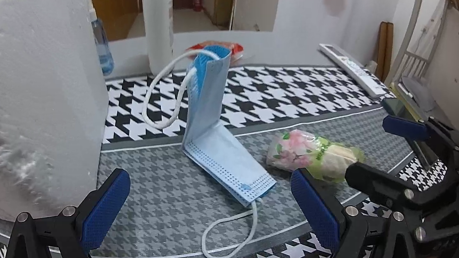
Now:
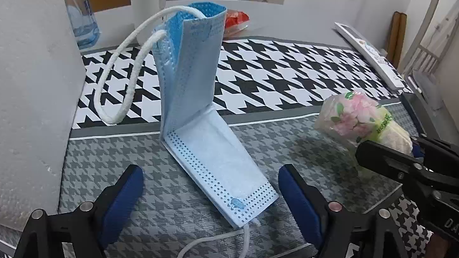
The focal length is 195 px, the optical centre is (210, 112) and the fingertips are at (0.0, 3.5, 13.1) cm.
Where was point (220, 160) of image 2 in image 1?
[230, 159]
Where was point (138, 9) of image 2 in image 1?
[152, 44]
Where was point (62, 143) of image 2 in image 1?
[96, 155]
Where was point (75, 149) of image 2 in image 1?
[107, 159]
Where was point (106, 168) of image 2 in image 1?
[138, 173]
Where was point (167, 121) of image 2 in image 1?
[188, 134]
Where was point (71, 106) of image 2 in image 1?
[101, 125]
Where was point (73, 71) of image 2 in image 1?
[101, 96]
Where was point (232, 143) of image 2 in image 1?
[237, 147]
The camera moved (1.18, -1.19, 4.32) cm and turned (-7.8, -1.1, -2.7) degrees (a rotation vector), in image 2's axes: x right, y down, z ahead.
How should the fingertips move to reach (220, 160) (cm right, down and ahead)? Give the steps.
Same point in image 1: (230, 159)
Lens distortion: small
Corrected for the turn = (230, 159) rotated by (7.8, 1.1, 2.7) degrees = (232, 133)
Shift in y = 133 - 160 = -27 px
Pixels from centre = 133 - 112 = 21 px
Depth = (focal length · move down - pixels from centre · move ahead) / shift = (195 · (-1.19) - 21 · 4.32) / (-27) = (-232.05 - 90.72) / (-27) = -322.77 / (-27) = 12.0 cm
Right of the camera = (x - centre x) · depth / focal length = (220 - 210) · 12.0 / 195 = 0.6 cm
Down from the camera = (y - centre y) · depth / focal length = (160 - 112) · 12.0 / 195 = 3.0 cm
Offset = (right, down, depth) - fingertips = (0.6, 3.0, 12.0) - (0.0, 3.5, 13.1) = (0.6, -0.5, -1.1) cm
Would the fingertips close on that exact spot? yes
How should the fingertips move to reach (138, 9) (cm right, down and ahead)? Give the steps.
Same point in image 1: (152, 44)
Lens distortion: too large to triangulate
Depth by eye ≈ 17.3 cm
Right of the camera ≈ -7.5 cm
Down from the camera ≈ -10.9 cm
Offset = (right, down, depth) - fingertips = (-7.5, -10.9, 17.3) - (0.0, 3.5, 13.1) = (-7.5, -14.4, 4.2) cm
Would the fingertips close on that exact spot? no
